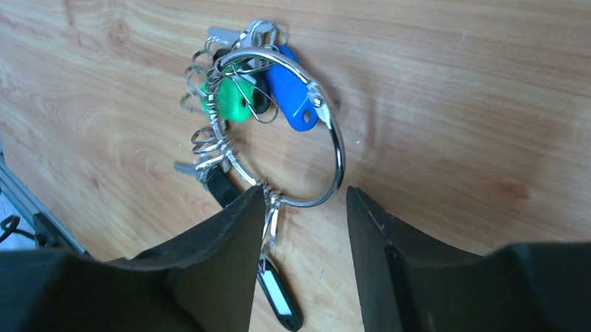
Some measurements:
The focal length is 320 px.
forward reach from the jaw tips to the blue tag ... 3.5 cm
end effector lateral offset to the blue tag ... left: 0.3 cm
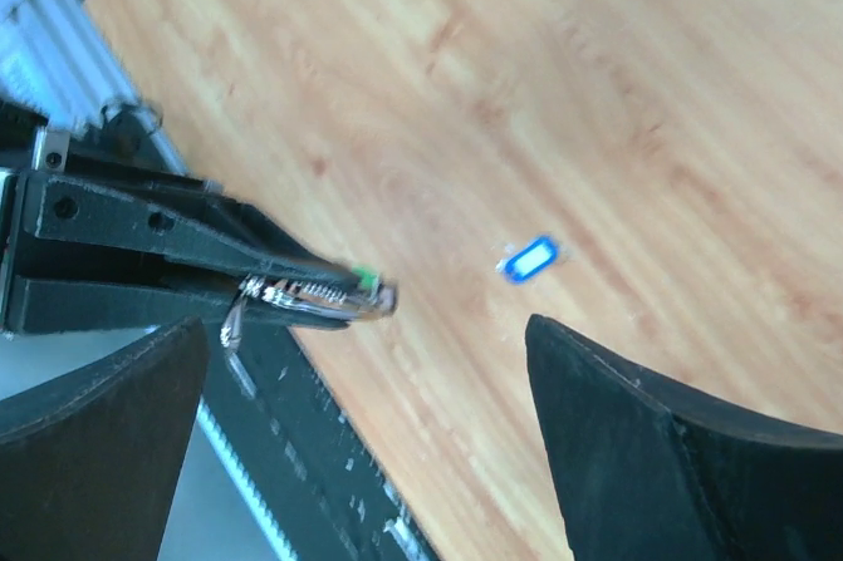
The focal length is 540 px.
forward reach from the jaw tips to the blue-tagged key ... 22.0 cm
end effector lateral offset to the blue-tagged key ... right: 15.3 cm
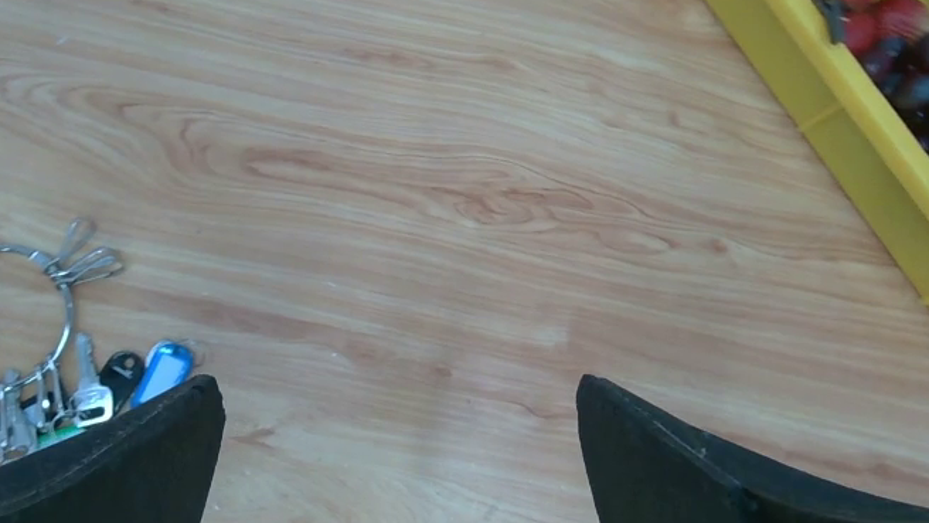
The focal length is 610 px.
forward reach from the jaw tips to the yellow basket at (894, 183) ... 18.5 cm
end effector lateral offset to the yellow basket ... right: 27.5 cm
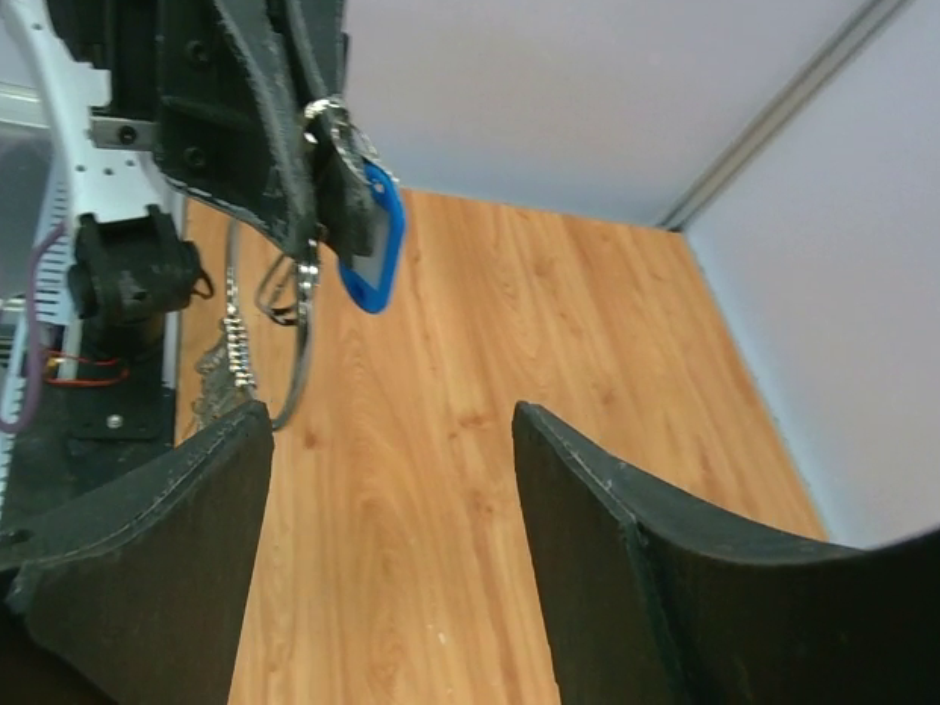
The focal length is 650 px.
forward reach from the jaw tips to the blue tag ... 3.7 cm
